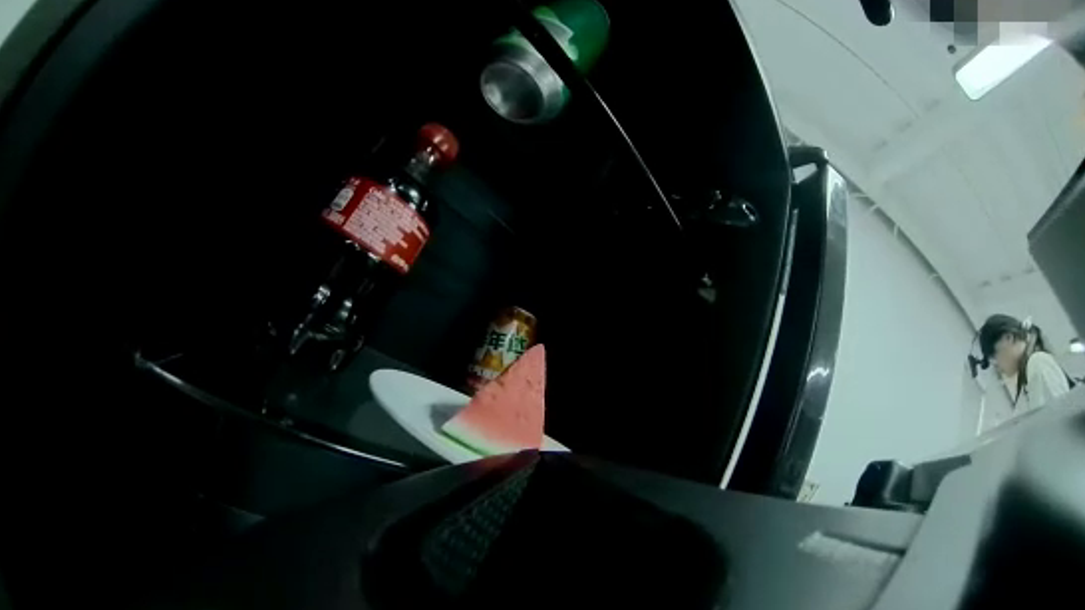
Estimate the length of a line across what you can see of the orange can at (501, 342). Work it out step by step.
Actual size ≈ 9.9 cm
Edge pixels: (467, 376), (529, 315)
Size in the image = √((529 - 467)² + (376 - 315)²) = 87 px
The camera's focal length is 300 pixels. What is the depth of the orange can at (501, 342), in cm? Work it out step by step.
Depth = focal length × actual size / size in the image = 300 × 9.9 / 87 = 34.1 cm
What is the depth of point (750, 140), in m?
0.23
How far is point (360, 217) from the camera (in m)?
0.13
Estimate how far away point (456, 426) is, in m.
0.14
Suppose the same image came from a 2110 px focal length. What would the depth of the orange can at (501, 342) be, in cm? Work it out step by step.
Depth = focal length × actual size / size in the image = 2110 × 9.9 / 87 = 240.1 cm
